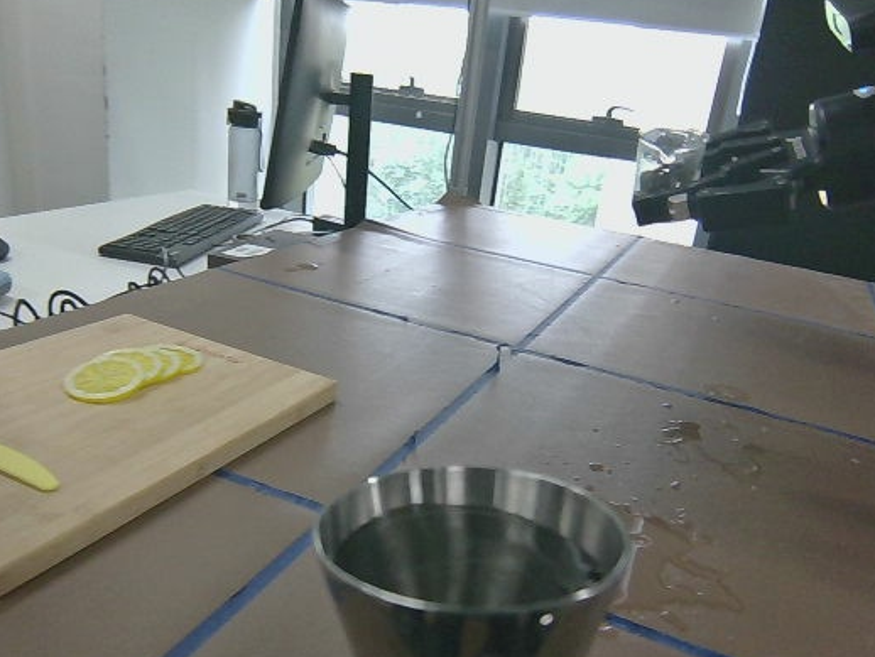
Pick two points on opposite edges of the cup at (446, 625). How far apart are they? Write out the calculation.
Actual size: about 5.2 cm
Opposite edges: (343, 625), (598, 625)
Size in pixels = 598 - 343 = 255 px
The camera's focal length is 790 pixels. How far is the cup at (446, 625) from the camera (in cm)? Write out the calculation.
Distance = focal length * actual size / size in pixels = 790 * 5.2 / 255 = 16.1 cm
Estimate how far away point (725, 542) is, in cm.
53.3
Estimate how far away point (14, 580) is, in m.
0.403
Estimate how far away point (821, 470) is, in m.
0.653
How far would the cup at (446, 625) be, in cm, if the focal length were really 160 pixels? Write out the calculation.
Distance = focal length * actual size / size in pixels = 160 * 5.2 / 255 = 3.3 cm
